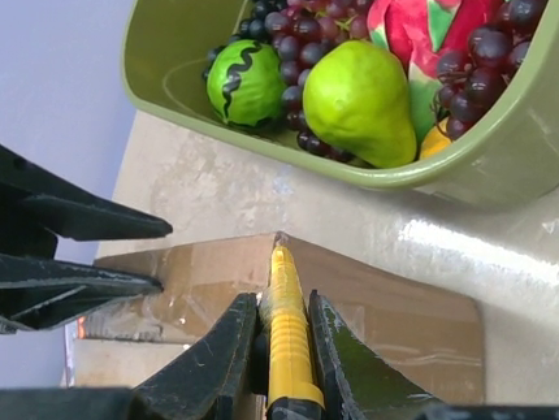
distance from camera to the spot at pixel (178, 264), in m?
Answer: about 0.267 m
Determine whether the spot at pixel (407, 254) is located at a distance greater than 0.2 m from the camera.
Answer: yes
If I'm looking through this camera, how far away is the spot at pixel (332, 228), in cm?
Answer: about 47.9 cm
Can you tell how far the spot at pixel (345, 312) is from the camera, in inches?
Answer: about 9.8 in
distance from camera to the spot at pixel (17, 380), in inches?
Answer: about 30.2 in
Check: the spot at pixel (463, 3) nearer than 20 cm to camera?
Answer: no
